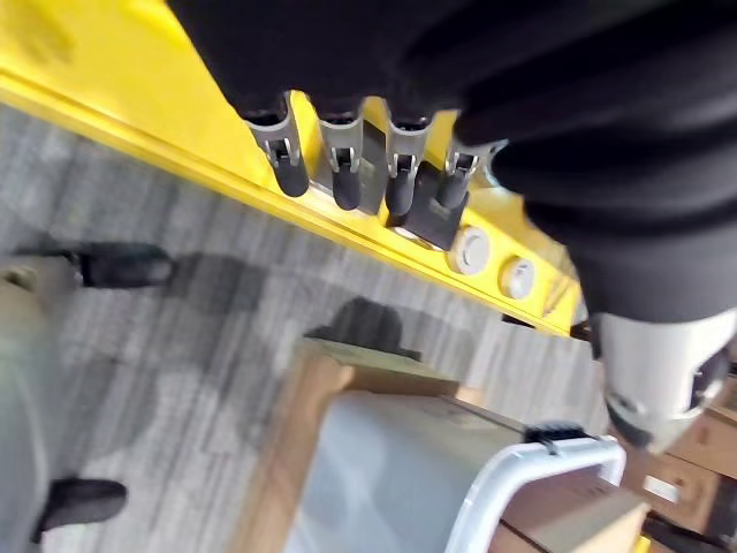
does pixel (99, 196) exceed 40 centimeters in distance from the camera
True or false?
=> true
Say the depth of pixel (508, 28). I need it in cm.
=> Pixel (508, 28) sits about 5.1 centimeters away.
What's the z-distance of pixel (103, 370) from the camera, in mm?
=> It's roughly 558 millimeters from the lens.
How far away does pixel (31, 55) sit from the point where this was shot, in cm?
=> Estimated at 17.8 centimeters.
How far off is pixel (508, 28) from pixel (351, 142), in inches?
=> It comes to 3.5 inches.
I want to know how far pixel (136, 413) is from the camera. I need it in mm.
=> Roughly 591 millimeters.
